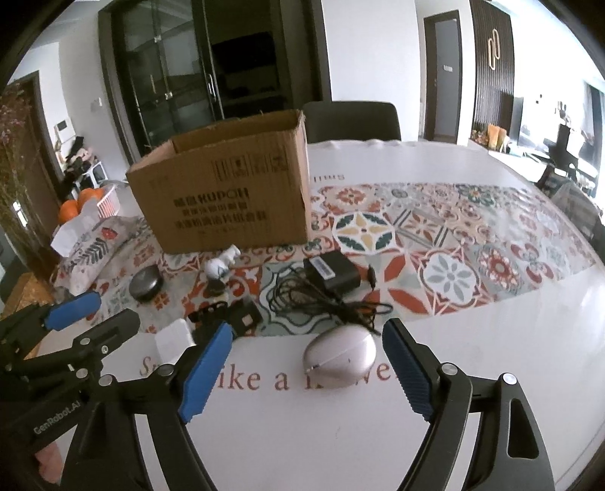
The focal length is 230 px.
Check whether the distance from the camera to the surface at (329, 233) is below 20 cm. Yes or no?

No

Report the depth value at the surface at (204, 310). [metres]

0.231 m

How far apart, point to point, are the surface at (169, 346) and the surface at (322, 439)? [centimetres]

16.1 cm

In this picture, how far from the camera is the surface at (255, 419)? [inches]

6.3 in

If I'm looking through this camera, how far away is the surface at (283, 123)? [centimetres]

31.5 cm

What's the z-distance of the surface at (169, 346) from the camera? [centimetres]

18.4 cm

